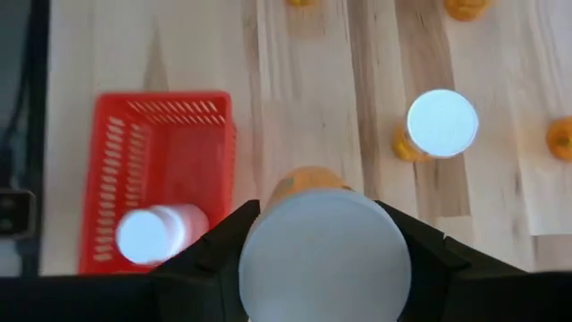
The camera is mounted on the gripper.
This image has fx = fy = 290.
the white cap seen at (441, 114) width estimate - 4.6 cm.
